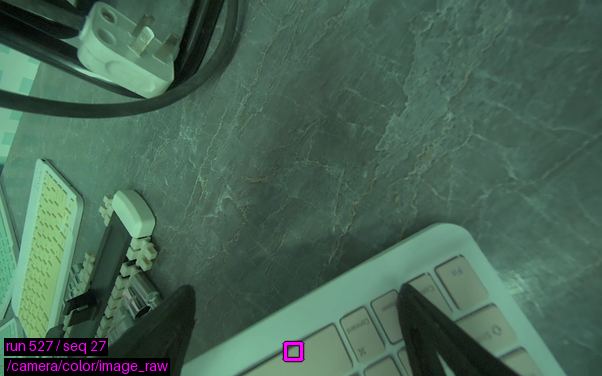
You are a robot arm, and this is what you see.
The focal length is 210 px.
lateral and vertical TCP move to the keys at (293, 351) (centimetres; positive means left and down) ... (0.2, 2.6)
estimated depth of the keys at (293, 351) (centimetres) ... 10.2
